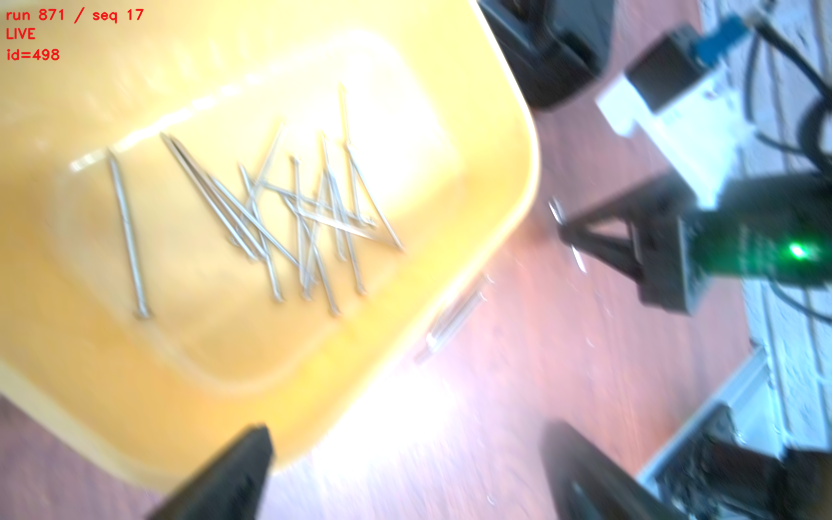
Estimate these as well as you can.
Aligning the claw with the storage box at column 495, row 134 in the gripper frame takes 6 cm to the right and 7 cm up.
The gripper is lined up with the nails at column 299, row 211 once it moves 6 cm to the left and 4 cm up.
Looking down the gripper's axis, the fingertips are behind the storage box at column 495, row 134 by 15 cm.
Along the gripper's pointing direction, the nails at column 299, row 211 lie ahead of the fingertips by 10 cm.
